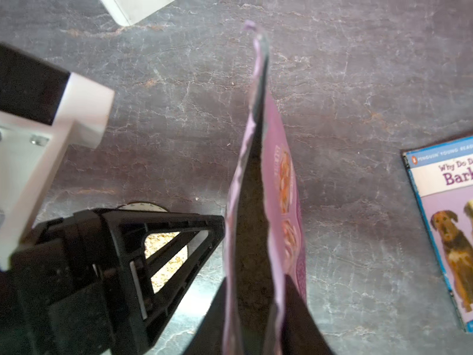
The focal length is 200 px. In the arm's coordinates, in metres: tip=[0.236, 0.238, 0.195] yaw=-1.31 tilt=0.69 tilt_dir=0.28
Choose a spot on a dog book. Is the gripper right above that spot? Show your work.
Dog book: pixel (471, 176)
Where the gripper would land: (257, 245)
Gap right in the picture ~ 0.307 m
Gap up in the picture ~ 0.090 m
Picture right, in the arm's axes = (cos(yaw), sin(yaw)) = (cos(-1.31), sin(-1.31)) = (0.258, -0.966)
Picture up, in the arm's axes = (-sin(yaw), cos(yaw)) = (0.966, 0.258)
Move = gap right * picture right + gap up * picture up = 0.307 * (0.258, -0.966) + 0.090 * (0.966, 0.258) = (0.166, -0.273) m
Target = tip + move = (0.236, 0.238) + (0.166, -0.273) = (0.402, -0.035) m
Length of the move = sqrt(0.166**2 + (-0.273)**2) = 0.320 m
Lined up (within 0.02 m)? 0.320 >= 0.02, so no
